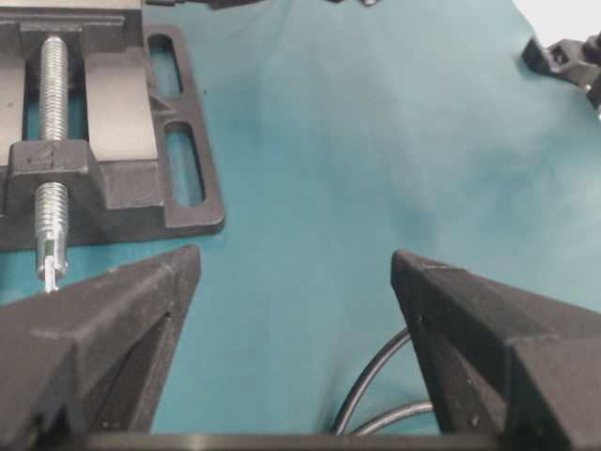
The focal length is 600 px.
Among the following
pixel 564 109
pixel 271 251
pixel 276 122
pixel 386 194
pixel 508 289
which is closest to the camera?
pixel 508 289

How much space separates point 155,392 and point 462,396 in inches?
2.64

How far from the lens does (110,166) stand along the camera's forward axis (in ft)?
1.001

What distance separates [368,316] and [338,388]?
45mm

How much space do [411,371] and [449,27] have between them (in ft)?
1.103

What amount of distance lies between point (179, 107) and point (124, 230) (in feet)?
0.334

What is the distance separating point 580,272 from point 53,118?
309 mm

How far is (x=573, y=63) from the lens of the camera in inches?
19.19

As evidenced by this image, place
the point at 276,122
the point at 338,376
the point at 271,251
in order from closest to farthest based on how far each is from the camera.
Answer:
the point at 338,376, the point at 271,251, the point at 276,122

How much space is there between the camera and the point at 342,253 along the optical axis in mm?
335

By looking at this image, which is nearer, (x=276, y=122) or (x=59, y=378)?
(x=59, y=378)

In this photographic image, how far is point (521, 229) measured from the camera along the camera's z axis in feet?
1.219

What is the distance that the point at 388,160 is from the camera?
1.285 feet

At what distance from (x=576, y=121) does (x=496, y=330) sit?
16.23 inches

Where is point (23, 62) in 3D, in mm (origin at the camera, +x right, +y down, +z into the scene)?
(-153, -92, 342)

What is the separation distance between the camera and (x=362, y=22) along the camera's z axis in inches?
19.55

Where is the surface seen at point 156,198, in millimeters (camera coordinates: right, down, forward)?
(-67, -12, 301)

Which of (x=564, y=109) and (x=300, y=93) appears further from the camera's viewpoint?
(x=564, y=109)

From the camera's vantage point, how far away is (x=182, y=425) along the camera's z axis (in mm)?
259

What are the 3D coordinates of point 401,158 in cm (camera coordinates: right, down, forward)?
(7.4, -4.2, 39.5)

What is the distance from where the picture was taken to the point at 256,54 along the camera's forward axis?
0.441 metres

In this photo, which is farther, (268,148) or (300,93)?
(300,93)

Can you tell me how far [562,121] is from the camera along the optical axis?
45.4cm
